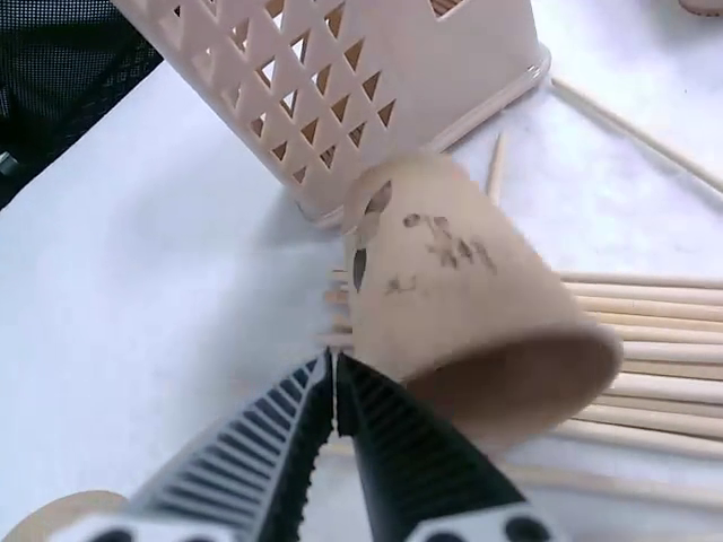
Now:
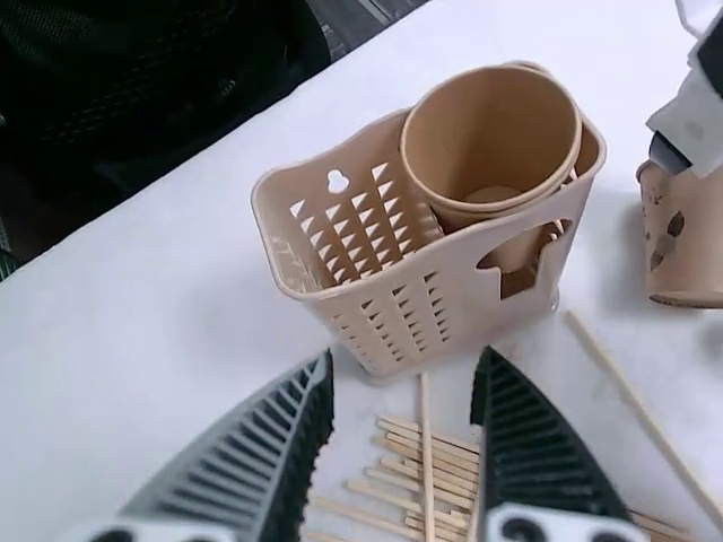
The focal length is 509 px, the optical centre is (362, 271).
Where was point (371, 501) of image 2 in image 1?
hidden
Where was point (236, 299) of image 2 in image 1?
[170, 197]
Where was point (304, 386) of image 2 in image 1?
on the gripper
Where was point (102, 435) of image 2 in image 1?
[24, 379]
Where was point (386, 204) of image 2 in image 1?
out of view
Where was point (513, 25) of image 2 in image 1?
out of view
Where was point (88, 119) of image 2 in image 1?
hidden
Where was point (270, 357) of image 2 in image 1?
[204, 243]
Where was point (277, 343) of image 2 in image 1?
[212, 227]
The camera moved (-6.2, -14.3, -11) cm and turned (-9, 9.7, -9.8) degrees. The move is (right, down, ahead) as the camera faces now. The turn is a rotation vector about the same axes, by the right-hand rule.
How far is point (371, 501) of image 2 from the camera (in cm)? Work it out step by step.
In image 1: hidden, so can't triangulate
Estimated depth ≈ 32.8 cm
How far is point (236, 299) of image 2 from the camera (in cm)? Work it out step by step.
In image 1: (170, 197)
Lens distortion: small
Without the rotation = (170, 197) rotated by (9, -9.7, 9.8) degrees = (78, 59)
Shift in y = 59 − 299 = -240 px
Pixels from centre = 59 − 271 = -212 px
Depth = (focal length × move down − pixels from centre × move ahead) / shift = (509 × (-14.3) − (-212) × (-11)) / (-240) = (-7278.7 − 2332) / (-240) = -9610.7 / (-240) = 40.0 cm
